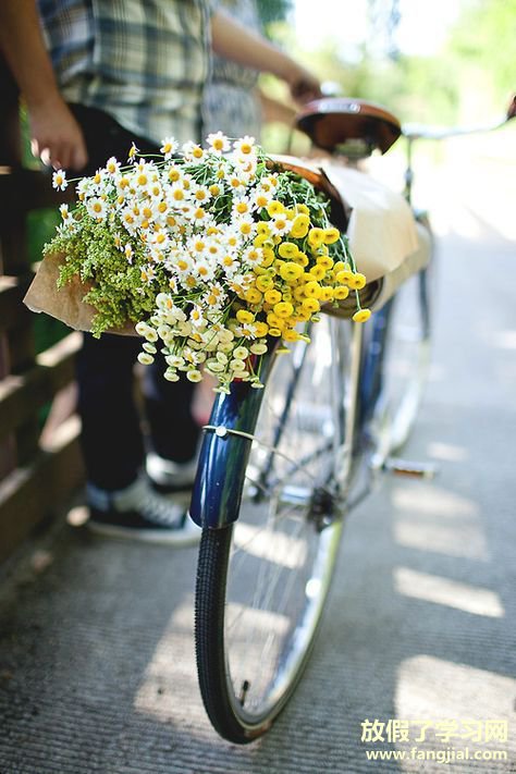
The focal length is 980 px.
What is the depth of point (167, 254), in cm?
111.9
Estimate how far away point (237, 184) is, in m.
1.119
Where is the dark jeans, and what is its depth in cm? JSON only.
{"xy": [117, 366], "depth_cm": 177.2}
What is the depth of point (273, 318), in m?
1.139
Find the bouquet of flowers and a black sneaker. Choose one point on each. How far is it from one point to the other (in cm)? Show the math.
Bouquet of flowers: pixel (204, 254), depth ≈ 109.5 cm
Black sneaker: pixel (140, 516), depth ≈ 190.4 cm
Gap in the image plane ≈ 43.3 cm
Depth gap = 190.4 - 109.5 = 80.9 cm
Distance = sqrt(gap in the image plane^2 + depth gap^2) = sqrt(43.3^2 + 80.9^2) = 91.8 cm
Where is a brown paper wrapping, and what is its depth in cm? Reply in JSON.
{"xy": [351, 211], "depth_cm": 125.6}
